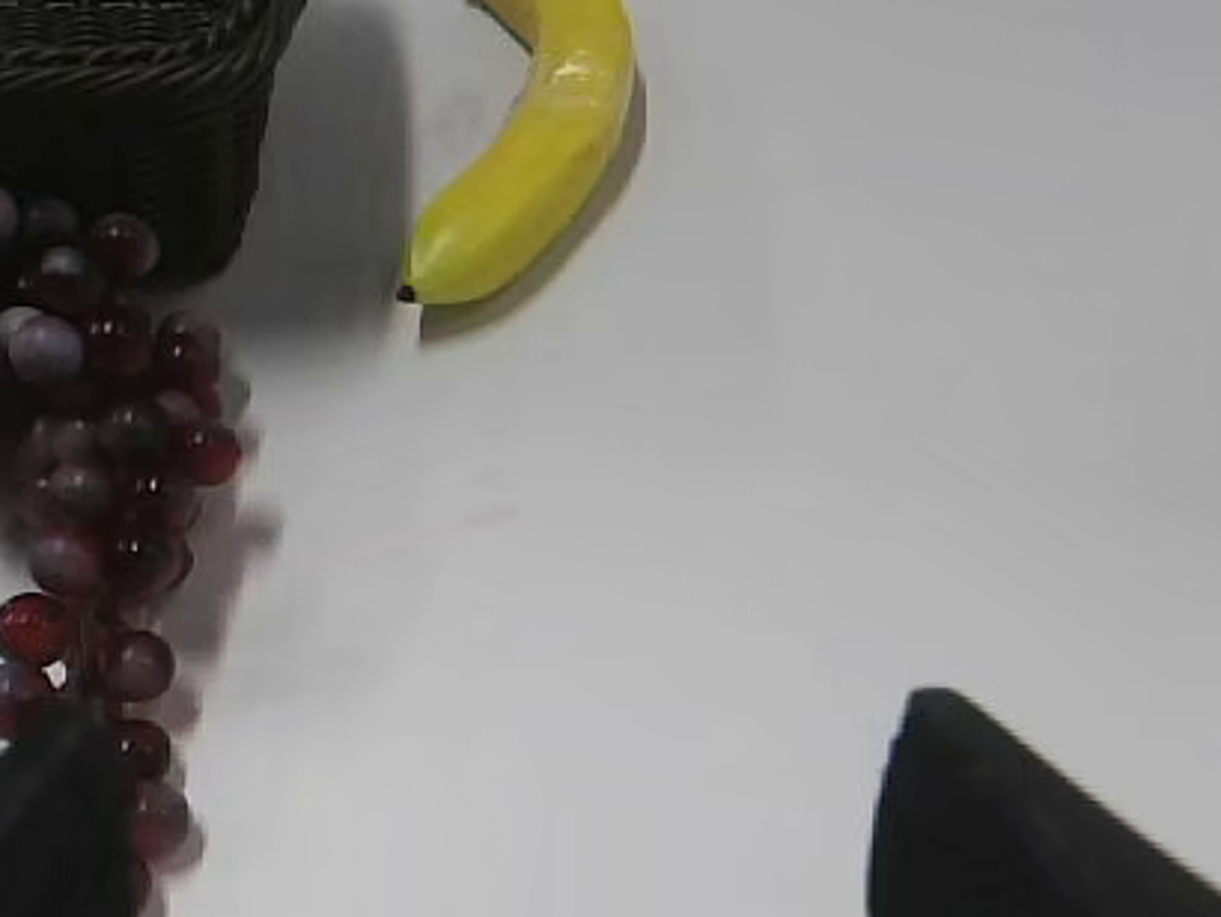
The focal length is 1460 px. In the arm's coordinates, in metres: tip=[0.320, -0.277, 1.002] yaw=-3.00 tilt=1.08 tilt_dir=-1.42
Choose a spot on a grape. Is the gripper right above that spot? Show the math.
Grape: pixel (16, 427)
Spot straight below the gripper: below the picture
Gap right in the picture ~ -0.125 m
Gap up in the picture ~ 0.194 m
Picture right, in the arm's axes = (cos(yaw), sin(yaw)) = (cos(-3.00), sin(-3.00)) = (-0.990, -0.141)
Picture up, in the arm's axes = (-sin(yaw), cos(yaw)) = (0.141, -0.990)
Move = gap right * picture right + gap up * picture up = -0.125 * (-0.990, -0.141) + 0.194 * (0.141, -0.990) = (0.151, -0.174) m
Target = tip + move = (0.320, -0.277) + (0.151, -0.174) = (0.471, -0.451) m
Distance to move = sqrt(0.151**2 + (-0.174)**2) = 0.230 m
Lined up (within 0.02 m)? 0.230 >= 0.02, so no
